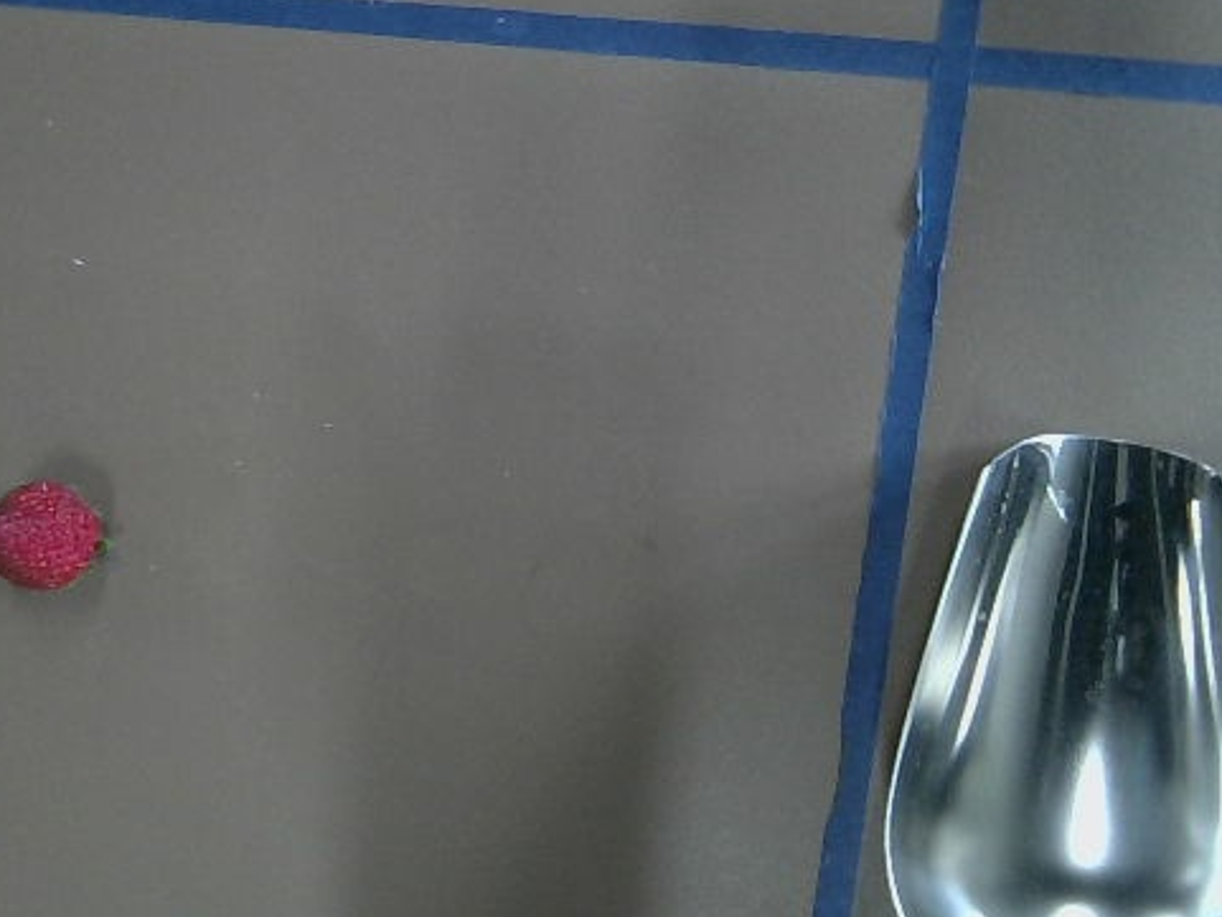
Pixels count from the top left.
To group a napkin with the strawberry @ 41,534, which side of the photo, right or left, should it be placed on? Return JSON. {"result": "left"}
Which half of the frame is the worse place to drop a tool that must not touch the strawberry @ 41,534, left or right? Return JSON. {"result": "left"}
